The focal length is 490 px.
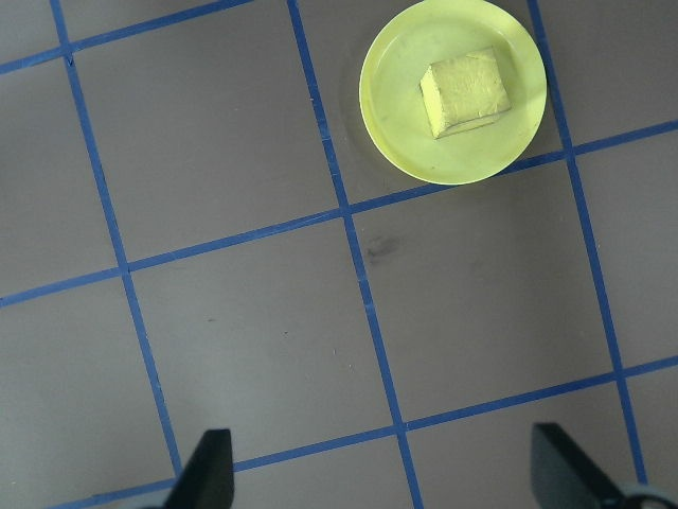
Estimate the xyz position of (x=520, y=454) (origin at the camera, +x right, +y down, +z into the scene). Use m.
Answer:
(0.189, 0.213, 0.521)

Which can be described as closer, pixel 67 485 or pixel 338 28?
pixel 338 28

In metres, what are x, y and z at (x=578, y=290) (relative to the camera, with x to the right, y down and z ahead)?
(0.245, 0.038, 0.509)

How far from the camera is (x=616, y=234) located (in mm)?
505

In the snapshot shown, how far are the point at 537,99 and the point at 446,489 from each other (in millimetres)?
416

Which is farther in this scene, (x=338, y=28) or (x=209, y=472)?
(x=338, y=28)

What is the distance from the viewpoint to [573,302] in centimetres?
51.0

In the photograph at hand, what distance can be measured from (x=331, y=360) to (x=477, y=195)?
23.0 cm

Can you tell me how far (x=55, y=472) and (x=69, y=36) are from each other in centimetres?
46.8

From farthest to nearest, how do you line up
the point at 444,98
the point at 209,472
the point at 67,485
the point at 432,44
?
the point at 67,485 → the point at 432,44 → the point at 444,98 → the point at 209,472

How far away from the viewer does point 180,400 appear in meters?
0.527

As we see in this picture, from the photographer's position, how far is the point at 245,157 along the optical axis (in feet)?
1.672

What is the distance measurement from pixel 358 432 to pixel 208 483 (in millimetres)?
428

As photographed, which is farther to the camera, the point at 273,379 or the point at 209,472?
the point at 273,379

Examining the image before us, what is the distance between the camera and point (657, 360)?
51.1 cm

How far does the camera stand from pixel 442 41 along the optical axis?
496 millimetres

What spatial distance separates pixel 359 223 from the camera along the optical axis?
51.1cm

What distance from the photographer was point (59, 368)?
52.8 centimetres

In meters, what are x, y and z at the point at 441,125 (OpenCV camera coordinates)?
(0.092, -0.120, 0.459)

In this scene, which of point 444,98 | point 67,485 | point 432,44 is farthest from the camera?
point 67,485

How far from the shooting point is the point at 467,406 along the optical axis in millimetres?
519

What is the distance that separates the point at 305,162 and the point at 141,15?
0.746 ft

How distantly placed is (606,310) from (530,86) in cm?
24.3
